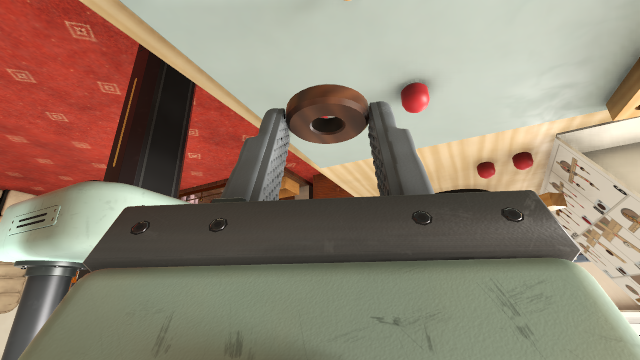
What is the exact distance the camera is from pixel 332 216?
0.074 meters

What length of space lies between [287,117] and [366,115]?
0.040 m

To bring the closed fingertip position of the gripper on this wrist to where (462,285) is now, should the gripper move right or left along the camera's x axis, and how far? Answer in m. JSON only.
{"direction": "right", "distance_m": 0.023}

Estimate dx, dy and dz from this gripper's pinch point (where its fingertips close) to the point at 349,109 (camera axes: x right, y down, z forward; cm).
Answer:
(1.0, -0.2, -1.8)

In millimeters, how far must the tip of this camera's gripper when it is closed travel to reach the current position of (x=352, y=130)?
14

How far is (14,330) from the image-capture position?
40.7 cm

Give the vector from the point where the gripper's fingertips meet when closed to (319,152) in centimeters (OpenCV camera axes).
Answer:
(-0.5, -0.5, 22.8)

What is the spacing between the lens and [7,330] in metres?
3.451

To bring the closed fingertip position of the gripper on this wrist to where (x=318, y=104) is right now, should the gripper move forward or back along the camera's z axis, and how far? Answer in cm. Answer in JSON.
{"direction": "back", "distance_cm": 2.2}

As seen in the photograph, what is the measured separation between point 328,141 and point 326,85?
4.0 cm

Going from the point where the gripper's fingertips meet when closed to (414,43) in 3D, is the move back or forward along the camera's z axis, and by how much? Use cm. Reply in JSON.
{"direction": "forward", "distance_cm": 6.1}

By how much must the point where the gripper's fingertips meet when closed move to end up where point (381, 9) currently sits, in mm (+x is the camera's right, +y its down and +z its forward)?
(36, -81, 34)

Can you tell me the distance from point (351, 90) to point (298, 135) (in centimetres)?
4.0

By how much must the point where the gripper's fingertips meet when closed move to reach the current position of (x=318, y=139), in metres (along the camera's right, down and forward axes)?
(-0.005, 0.008, 0.009)

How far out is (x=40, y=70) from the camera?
136.1cm

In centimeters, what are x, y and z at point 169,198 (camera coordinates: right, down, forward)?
(-22.1, 2.7, 43.6)

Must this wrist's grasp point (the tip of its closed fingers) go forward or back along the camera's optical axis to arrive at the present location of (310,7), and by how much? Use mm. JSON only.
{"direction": "forward", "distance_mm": 32}

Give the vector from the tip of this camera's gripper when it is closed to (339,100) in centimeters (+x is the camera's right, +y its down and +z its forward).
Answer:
(0.5, -0.5, -2.3)

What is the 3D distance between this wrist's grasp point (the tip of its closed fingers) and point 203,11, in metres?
0.117

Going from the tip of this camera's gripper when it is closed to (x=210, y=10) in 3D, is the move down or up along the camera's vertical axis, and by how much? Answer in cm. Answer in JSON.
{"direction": "up", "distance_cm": 7.9}
